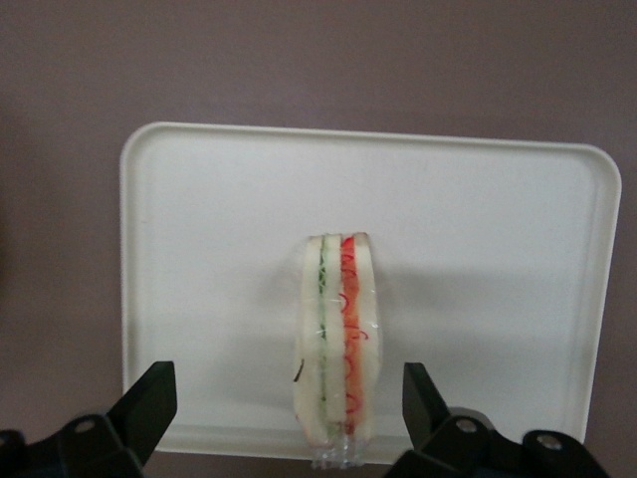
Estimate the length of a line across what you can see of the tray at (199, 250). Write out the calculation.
Actual size: about 39.1 cm
Opposite edges: (122, 285), (603, 310)
Apparent size = sqrt((603 - 122)^2 + (310 - 285)^2) = 482 px
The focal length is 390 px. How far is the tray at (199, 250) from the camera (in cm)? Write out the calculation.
Depth = focal length * actual size / apparent size = 390 * 39.1 / 482 = 31.6 cm
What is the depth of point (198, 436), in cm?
32.5
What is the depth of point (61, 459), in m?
0.093
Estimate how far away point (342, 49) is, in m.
0.291
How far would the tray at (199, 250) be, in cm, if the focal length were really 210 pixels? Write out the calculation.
Depth = focal length * actual size / apparent size = 210 * 39.1 / 482 = 17.0 cm
